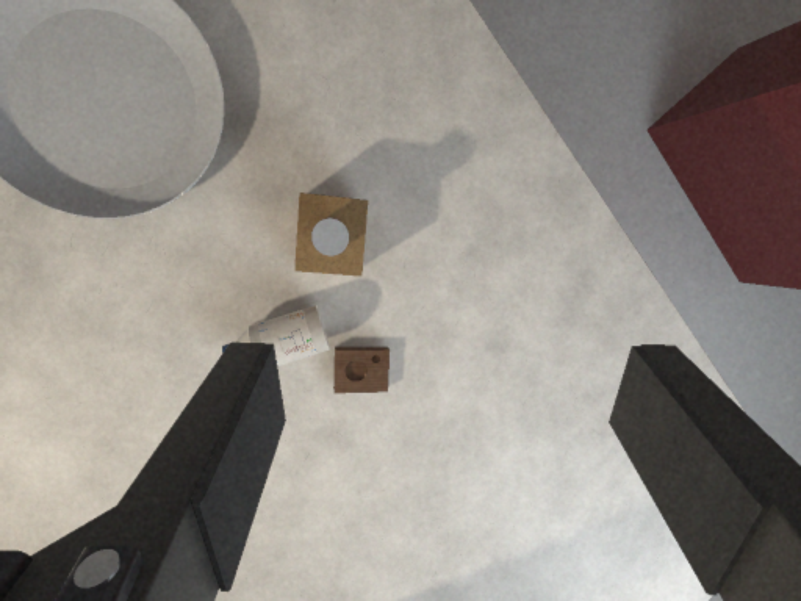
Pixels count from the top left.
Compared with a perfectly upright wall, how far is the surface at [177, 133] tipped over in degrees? approximately 90 degrees
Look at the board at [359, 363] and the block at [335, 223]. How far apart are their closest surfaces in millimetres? approximately 98 mm
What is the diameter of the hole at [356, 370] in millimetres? approximately 28 mm
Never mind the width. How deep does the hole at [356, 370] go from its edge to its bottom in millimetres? approximately 7 mm
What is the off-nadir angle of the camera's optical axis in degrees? approximately 14 degrees
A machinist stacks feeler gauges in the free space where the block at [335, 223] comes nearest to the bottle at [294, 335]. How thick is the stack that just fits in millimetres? approximately 43 mm
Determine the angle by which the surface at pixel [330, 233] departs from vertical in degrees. approximately 90 degrees
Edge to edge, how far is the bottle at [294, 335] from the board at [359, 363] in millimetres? approximately 9 mm
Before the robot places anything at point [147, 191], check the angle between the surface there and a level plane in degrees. approximately 21 degrees
